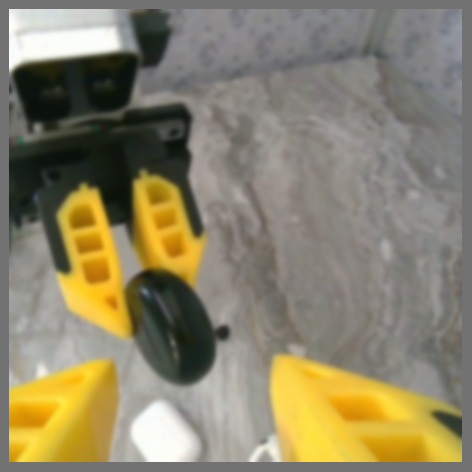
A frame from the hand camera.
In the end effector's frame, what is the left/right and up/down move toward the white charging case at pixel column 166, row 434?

The offset is 2.4cm to the left and 22.8cm down.

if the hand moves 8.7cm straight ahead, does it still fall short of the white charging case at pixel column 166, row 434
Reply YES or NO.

YES

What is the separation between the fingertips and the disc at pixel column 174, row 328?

I'd put it at 4.1cm.

